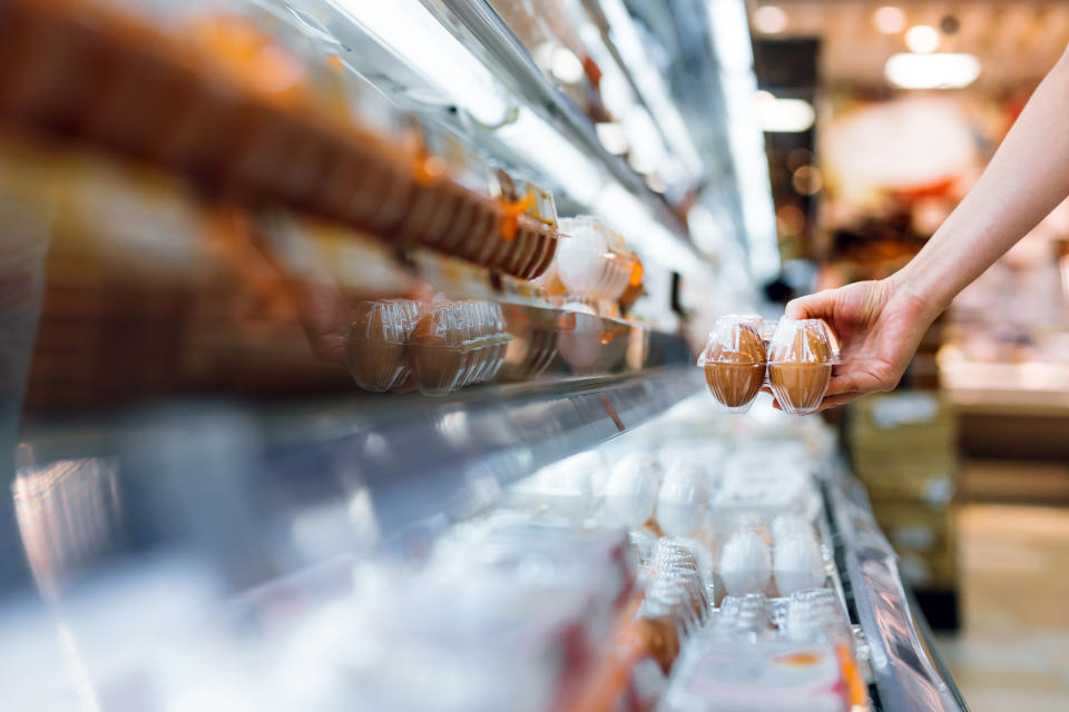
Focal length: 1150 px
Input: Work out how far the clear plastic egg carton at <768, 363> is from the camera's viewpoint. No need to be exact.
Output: 33 in
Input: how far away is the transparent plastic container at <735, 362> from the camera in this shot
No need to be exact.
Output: 33 in
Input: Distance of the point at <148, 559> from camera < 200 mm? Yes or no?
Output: no
